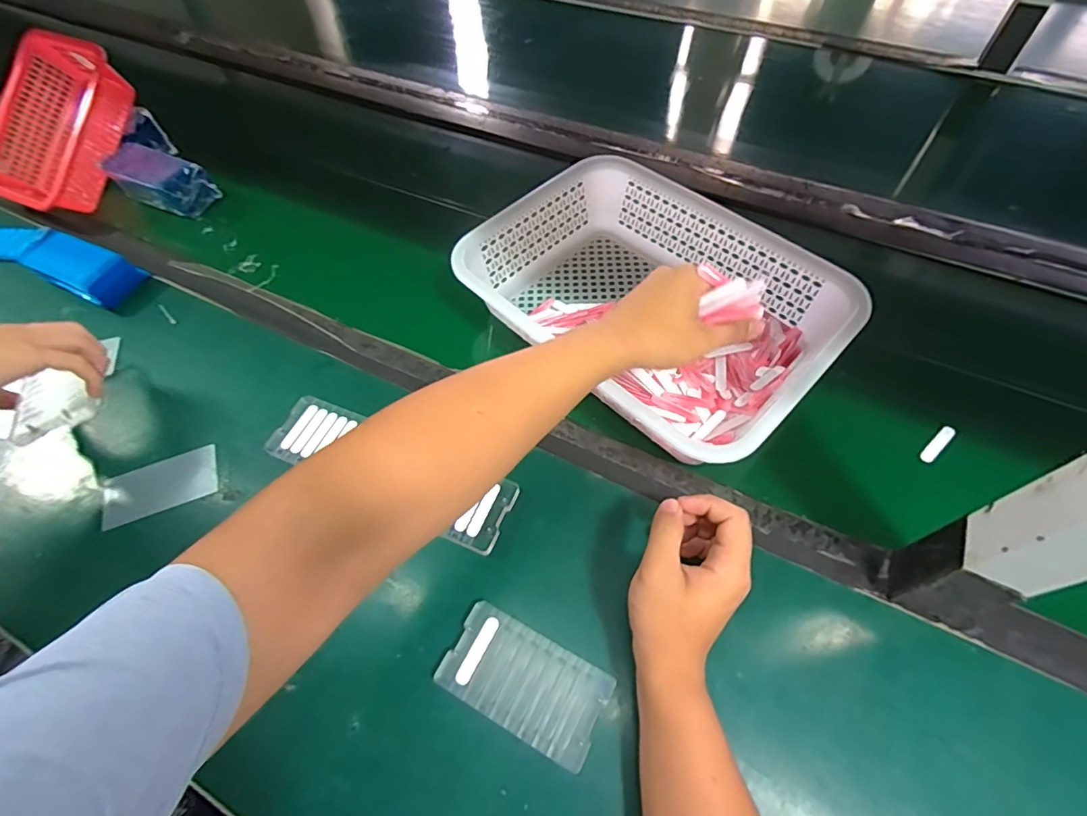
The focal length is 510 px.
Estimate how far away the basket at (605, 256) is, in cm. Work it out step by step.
Edge pixels: (532, 189), (801, 399)
Real size ≈ 35.8 cm
Size in the image = √((801 - 532)² + (399 - 189)²) = 341 px
Depth = focal length · real size / size in the image = 510 · 35.8 / 341 = 53.5 cm
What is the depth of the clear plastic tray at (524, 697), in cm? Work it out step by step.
Edge pixels: (442, 657), (590, 744)
Real size ≈ 13.0 cm
Size in the image = √((590 - 442)² + (744 - 657)²) = 172 px
Depth = focal length · real size / size in the image = 510 · 13.0 / 172 = 38.5 cm
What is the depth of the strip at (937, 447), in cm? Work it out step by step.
Edge pixels: (952, 427), (922, 462)
Real size ≈ 4.4 cm
Size in the image = √((952 - 922)² + (462 - 427)²) = 46 px
Depth = focal length · real size / size in the image = 510 · 4.4 / 46 = 48.8 cm
